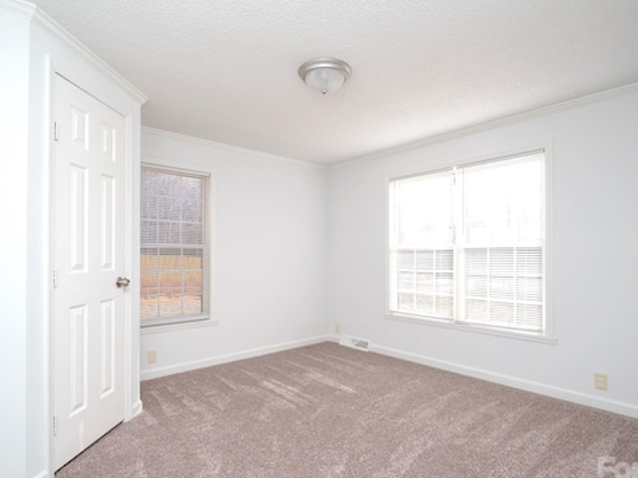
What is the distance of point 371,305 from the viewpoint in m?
4.82

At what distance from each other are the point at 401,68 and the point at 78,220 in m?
2.27

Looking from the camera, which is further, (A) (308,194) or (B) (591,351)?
(A) (308,194)

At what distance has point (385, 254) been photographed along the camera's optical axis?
4672 millimetres

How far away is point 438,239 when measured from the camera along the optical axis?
424 centimetres

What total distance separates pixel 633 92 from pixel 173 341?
445 cm

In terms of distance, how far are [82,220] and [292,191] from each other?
299 cm

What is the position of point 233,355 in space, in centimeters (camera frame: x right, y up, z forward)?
(-98, -134, 432)

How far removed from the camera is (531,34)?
2.24 m

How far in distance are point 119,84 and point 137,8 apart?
888 mm

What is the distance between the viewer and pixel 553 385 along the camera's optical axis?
326 cm

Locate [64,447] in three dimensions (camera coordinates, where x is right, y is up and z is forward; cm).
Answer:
(-143, -118, 209)

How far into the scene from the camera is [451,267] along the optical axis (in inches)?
162

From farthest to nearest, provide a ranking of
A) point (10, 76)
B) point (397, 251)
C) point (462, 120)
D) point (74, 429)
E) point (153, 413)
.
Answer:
point (397, 251) → point (462, 120) → point (153, 413) → point (74, 429) → point (10, 76)

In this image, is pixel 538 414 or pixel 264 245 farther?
pixel 264 245

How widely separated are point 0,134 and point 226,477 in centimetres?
208

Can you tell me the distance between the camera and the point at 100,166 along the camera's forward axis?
97.5 inches

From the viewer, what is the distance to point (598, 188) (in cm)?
308

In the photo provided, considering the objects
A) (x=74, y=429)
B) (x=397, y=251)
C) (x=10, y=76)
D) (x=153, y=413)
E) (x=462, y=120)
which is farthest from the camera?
(x=397, y=251)

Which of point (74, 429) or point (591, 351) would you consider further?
point (591, 351)

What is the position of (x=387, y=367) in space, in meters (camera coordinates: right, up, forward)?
(0.72, -1.37, 4.05)

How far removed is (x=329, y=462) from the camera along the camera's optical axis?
2.19 metres

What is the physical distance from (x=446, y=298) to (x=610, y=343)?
1.45m
